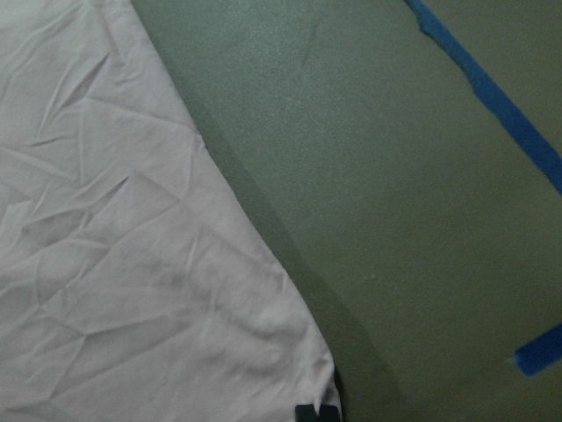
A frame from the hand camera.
Need depth of the spot at pixel (338, 172) from the camera. [centimetres]

18.7

How much distance separates the camera from the spot at pixel (332, 274), in centimetres?

17.6

What's the depth of the spot at pixel (426, 155) in this frame, in centimetres?

18.1

From the camera, how far is the spot at pixel (492, 65), in centimetres?

18.5

depth from camera for the spot at pixel (46, 404)
[centimetres]

18.5

